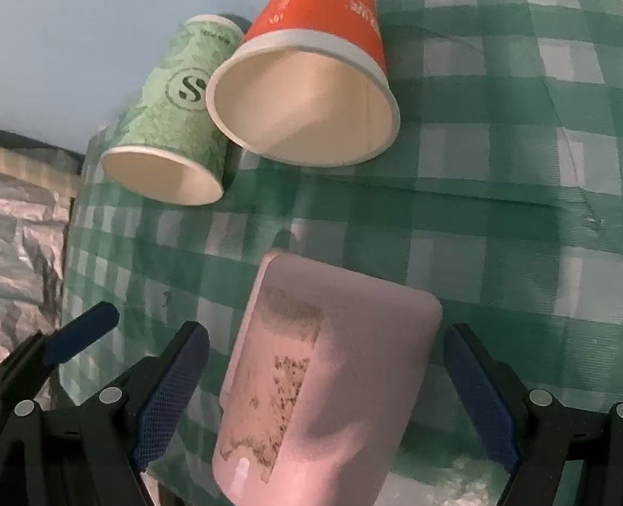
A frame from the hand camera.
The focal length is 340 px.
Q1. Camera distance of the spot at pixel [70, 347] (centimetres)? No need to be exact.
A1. The camera is 16 centimetres from the spot at pixel [70, 347].

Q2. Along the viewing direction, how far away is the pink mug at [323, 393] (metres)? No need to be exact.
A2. That's 0.09 metres.

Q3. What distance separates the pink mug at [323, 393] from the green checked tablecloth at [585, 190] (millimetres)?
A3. Close to 137 millimetres.

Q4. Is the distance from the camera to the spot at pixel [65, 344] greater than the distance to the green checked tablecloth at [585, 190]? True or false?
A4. true

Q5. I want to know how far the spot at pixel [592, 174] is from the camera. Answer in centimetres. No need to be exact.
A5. That's 11 centimetres.

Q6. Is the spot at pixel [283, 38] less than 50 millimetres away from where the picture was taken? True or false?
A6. false

